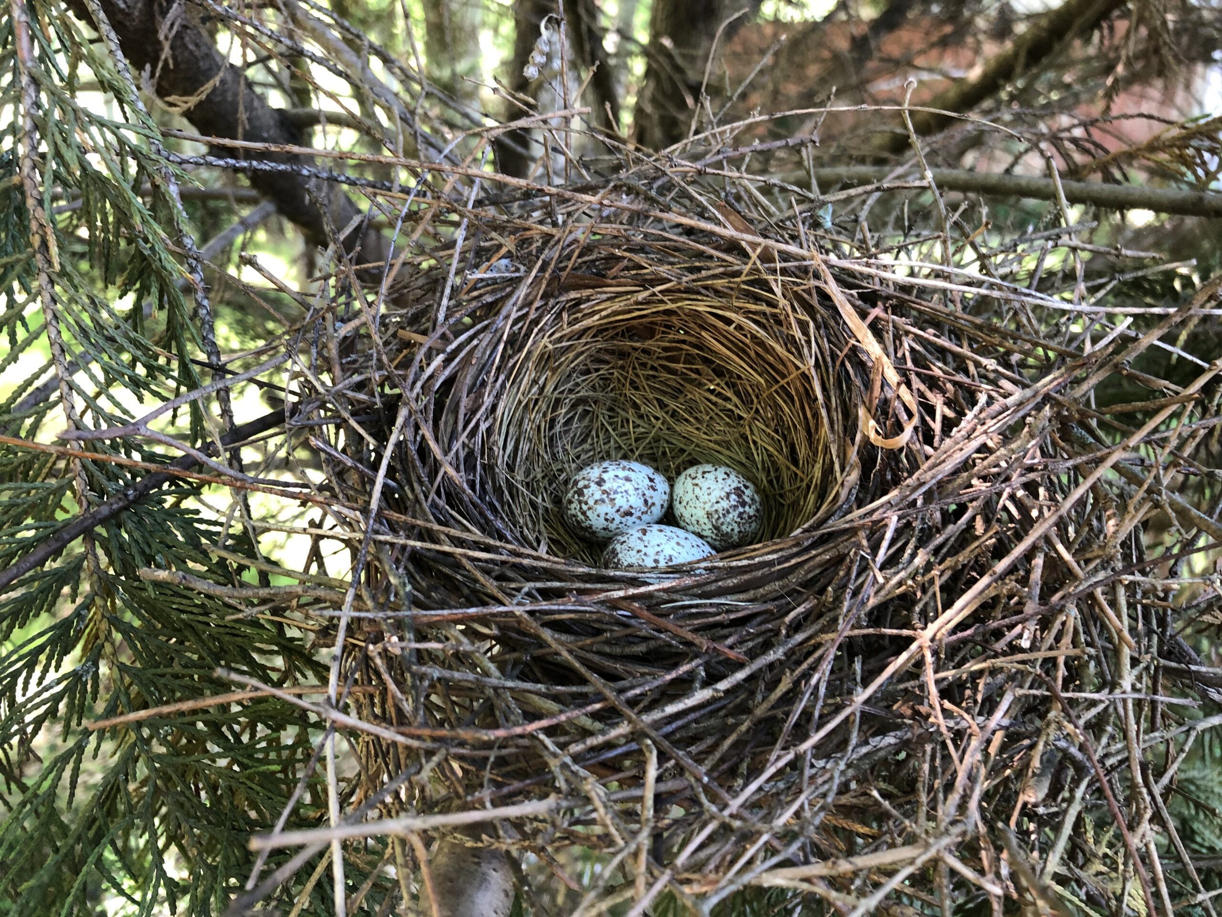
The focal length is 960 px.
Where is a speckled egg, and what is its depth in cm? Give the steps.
Pixel: (654, 548)
Opposite edges: (603, 554), (708, 544)
Apparent span = √((708 − 603)² + (554 − 544)²) = 105 px
Real span ≈ 2.2 cm
Distance = focal length × real span ÷ apparent span = 960 × 2.2 ÷ 105 = 20.1 cm
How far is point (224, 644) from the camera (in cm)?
15.6
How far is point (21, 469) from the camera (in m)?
0.159
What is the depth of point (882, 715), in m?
0.137
